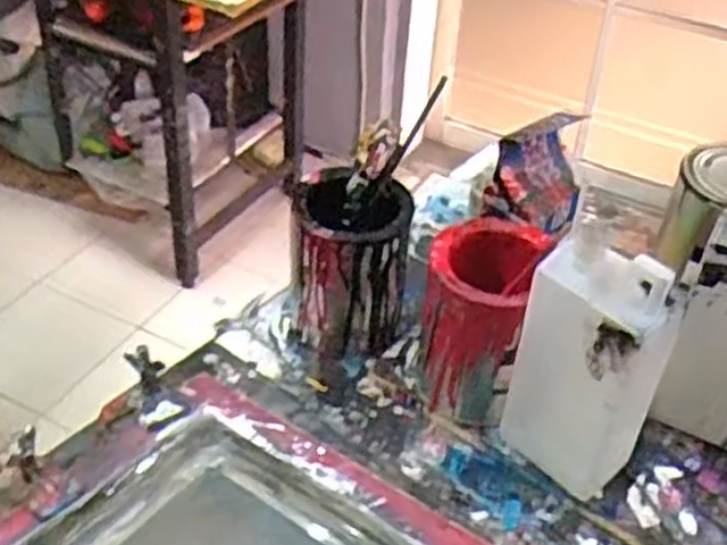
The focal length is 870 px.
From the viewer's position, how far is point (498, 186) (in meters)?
0.773

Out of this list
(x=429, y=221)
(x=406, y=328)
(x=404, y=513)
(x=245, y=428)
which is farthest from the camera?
(x=429, y=221)

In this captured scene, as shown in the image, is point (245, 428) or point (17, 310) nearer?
point (245, 428)

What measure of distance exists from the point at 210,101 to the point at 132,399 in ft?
4.717

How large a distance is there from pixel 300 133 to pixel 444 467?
1.795 meters

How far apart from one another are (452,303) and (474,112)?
1.969 m

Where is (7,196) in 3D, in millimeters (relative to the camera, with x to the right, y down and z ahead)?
(-929, -197, 2296)

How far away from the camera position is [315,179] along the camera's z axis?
2.638ft

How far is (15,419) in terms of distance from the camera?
69.90 inches

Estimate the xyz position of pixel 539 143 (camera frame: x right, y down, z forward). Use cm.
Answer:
(15.7, -11.5, 77.3)

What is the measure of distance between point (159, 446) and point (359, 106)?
182.8 cm

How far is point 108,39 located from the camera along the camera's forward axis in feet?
5.913

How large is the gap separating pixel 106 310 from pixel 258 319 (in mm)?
1276

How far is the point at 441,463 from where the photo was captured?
73.3cm

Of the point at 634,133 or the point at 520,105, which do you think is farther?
the point at 520,105

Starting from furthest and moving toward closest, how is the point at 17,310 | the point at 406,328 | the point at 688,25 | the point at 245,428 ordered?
the point at 688,25 → the point at 17,310 → the point at 406,328 → the point at 245,428

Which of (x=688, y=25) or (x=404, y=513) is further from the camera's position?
(x=688, y=25)

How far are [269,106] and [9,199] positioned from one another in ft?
2.371

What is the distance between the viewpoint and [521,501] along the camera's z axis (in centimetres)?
70.2

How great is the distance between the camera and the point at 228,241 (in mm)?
2241

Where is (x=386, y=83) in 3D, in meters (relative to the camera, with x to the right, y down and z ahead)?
(0.064, -0.515, 2.363)

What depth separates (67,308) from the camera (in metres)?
2.019

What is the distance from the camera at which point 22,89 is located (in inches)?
96.00
